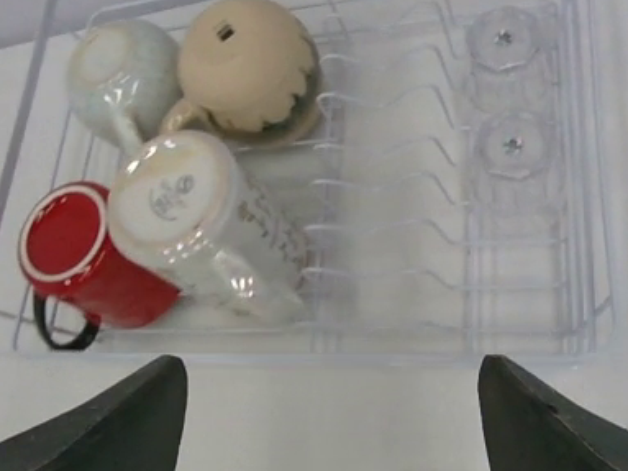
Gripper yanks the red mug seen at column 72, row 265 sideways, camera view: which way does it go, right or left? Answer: right
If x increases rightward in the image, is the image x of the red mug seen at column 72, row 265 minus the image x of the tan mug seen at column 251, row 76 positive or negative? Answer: negative
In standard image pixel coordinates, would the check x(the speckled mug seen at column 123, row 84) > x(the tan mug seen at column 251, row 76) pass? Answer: no
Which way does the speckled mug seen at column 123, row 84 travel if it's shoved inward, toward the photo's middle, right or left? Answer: right
